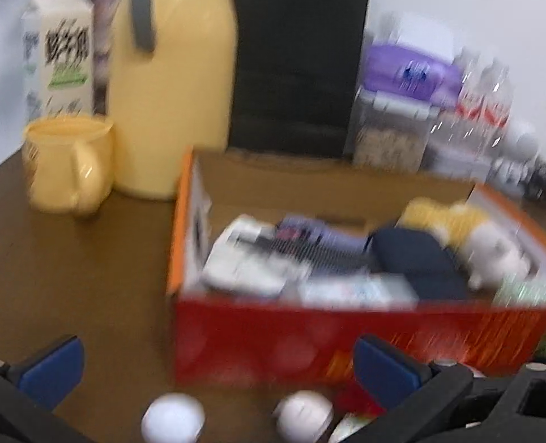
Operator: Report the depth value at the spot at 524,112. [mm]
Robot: 692
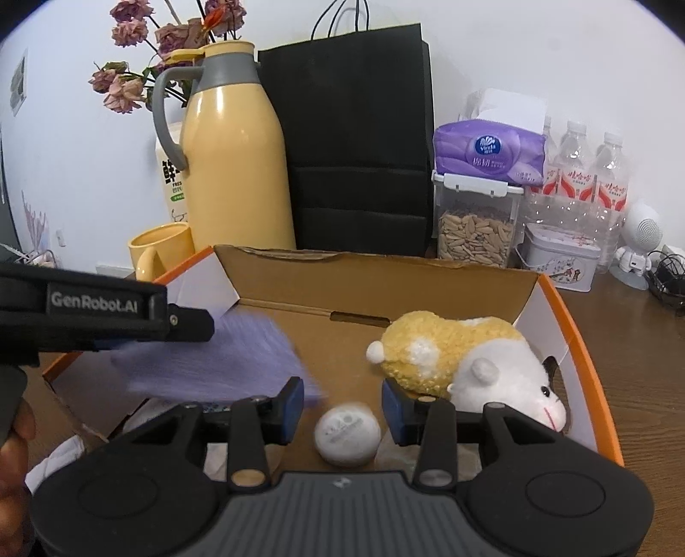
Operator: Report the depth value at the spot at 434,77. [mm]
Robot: 377
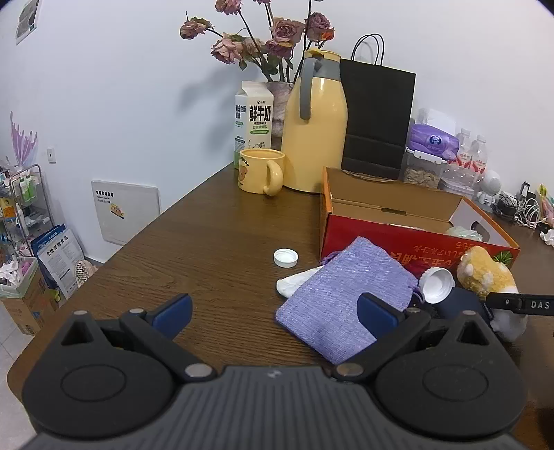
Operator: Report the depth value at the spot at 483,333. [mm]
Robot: 65
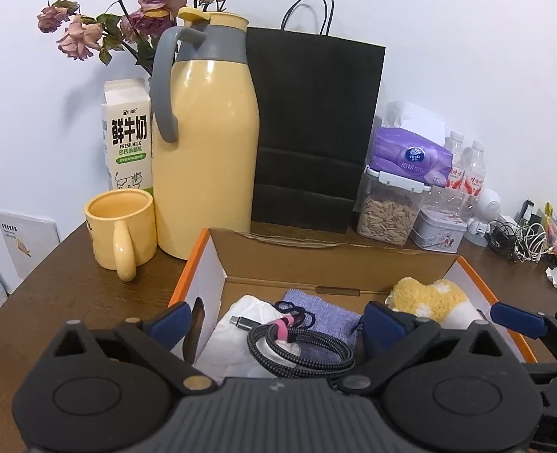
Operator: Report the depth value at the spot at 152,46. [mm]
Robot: 338
